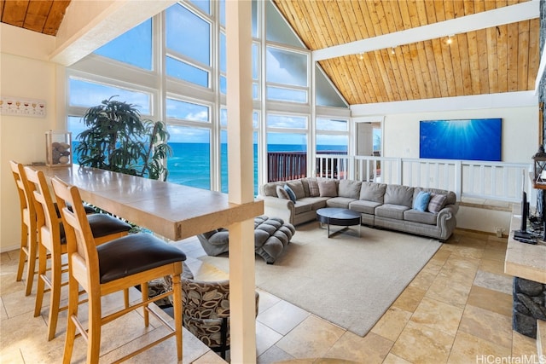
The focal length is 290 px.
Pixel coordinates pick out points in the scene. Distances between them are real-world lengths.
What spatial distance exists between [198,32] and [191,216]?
5.34m

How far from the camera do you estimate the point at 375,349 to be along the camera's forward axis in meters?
2.28

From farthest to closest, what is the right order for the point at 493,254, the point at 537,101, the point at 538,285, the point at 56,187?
1. the point at 537,101
2. the point at 493,254
3. the point at 538,285
4. the point at 56,187

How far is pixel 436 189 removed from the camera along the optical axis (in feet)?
17.5

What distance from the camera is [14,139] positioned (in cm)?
330

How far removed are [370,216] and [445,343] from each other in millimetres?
3337

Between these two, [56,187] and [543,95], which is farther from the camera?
[543,95]

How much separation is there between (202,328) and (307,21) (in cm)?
719

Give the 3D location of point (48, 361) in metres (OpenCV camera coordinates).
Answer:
(-1.31, 1.05, 1.68)

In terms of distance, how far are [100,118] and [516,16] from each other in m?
6.87

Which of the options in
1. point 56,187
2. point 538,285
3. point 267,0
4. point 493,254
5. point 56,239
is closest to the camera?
point 56,187

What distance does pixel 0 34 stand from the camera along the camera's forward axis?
10.2ft

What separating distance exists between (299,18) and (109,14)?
584 centimetres

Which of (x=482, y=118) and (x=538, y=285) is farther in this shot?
(x=482, y=118)

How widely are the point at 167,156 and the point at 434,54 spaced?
6002mm

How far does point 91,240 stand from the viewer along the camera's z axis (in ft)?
4.29

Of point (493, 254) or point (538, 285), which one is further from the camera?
point (493, 254)

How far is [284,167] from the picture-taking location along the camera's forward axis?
7793mm

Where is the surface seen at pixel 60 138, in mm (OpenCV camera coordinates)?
(-2442, -501, 3334)

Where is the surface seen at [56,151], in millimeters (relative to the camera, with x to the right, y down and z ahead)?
(-2430, -345, 3252)

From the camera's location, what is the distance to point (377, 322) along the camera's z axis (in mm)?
2615

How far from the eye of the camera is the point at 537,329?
7.62 feet

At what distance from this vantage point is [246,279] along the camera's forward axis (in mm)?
1460
